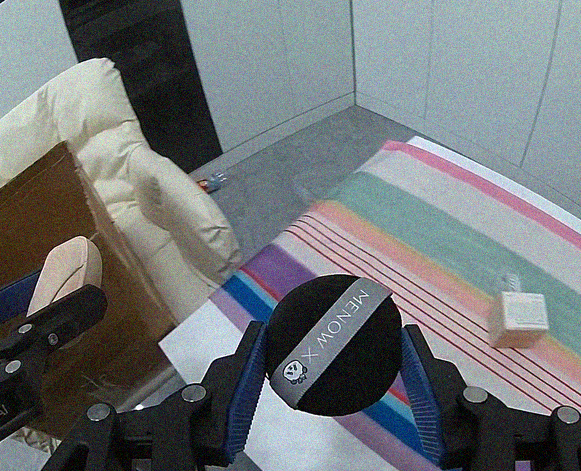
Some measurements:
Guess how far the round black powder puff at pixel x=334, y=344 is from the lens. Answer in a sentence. From the lens, the round black powder puff at pixel x=334, y=344 is about 10.9 centimetres away.
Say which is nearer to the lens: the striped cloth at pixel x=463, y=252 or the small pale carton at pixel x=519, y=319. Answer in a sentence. Of the striped cloth at pixel x=463, y=252 and the small pale carton at pixel x=519, y=319, the one in front from the camera's view is the small pale carton.
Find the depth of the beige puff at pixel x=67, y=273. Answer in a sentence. From the lens, the beige puff at pixel x=67, y=273 is about 14.7 centimetres away.
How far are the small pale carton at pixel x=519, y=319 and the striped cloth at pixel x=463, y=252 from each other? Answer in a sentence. The small pale carton at pixel x=519, y=319 and the striped cloth at pixel x=463, y=252 sit about 14.1 centimetres from each other.
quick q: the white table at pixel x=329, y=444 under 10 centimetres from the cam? No
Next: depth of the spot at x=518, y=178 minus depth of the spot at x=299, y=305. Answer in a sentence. Relative to the spot at x=299, y=305, the spot at x=518, y=178 is further back by 91.7 centimetres.
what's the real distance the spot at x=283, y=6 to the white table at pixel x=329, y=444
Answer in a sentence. The spot at x=283, y=6 and the white table at pixel x=329, y=444 sit about 136.1 centimetres from each other.
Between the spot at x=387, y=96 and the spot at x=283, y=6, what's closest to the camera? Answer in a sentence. Of the spot at x=387, y=96 and the spot at x=283, y=6, the camera is closer to the spot at x=283, y=6.
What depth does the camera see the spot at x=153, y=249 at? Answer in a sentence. The camera is separated from the spot at x=153, y=249 by 54.7 centimetres.
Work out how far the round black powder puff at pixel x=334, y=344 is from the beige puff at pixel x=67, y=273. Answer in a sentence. Between the round black powder puff at pixel x=334, y=344 and the beige puff at pixel x=67, y=273, the distance is 14.2 centimetres.
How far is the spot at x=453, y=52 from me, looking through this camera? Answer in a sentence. In this image, the depth of the spot at x=453, y=52 is roughly 97.7 centimetres.
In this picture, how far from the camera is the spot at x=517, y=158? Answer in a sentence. From where the picture was taken, the spot at x=517, y=158 is about 100.1 centimetres away.
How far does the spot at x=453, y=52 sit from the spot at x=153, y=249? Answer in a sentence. The 3D distance between the spot at x=153, y=249 and the spot at x=453, y=52 comes to 117.3 centimetres.
